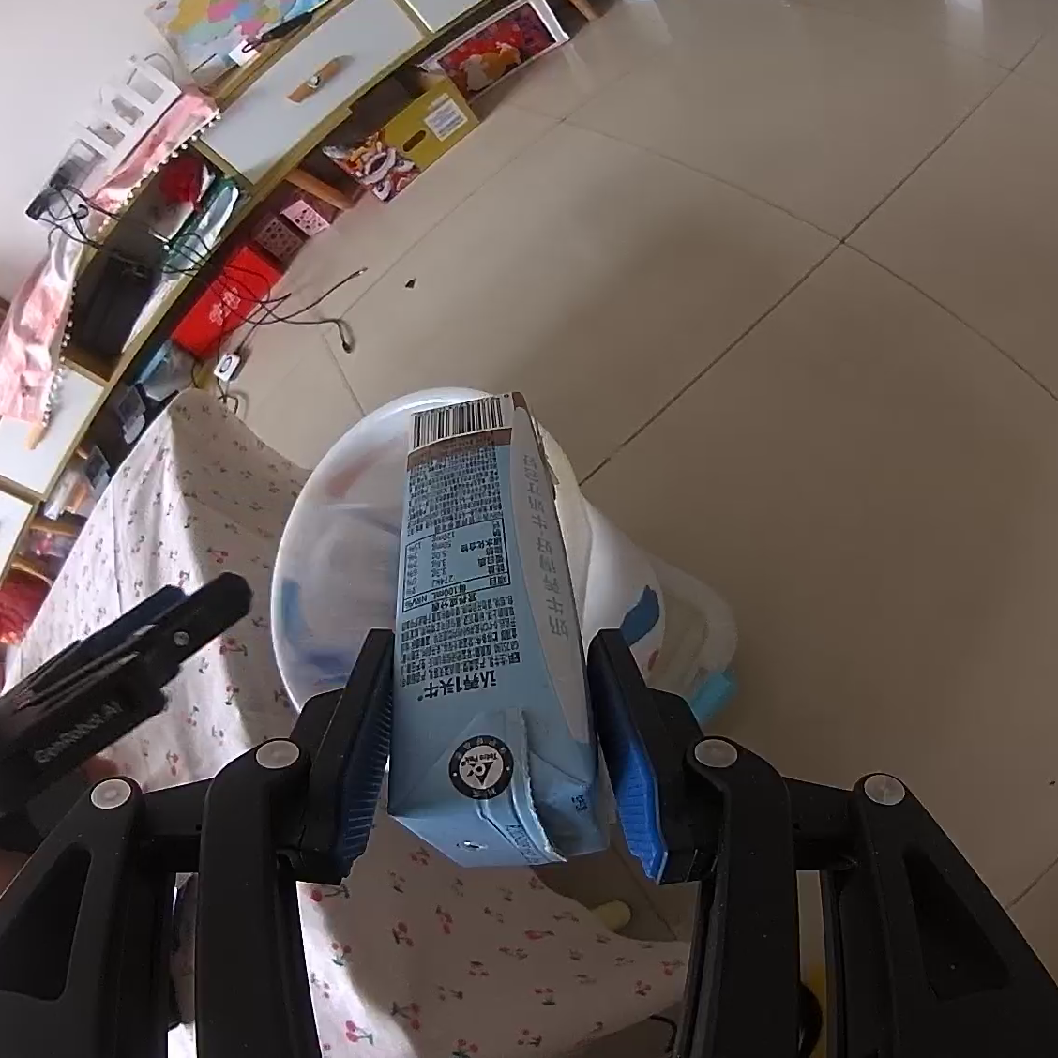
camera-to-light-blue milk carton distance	4 in
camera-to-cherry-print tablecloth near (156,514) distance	16 in
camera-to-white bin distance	13 in
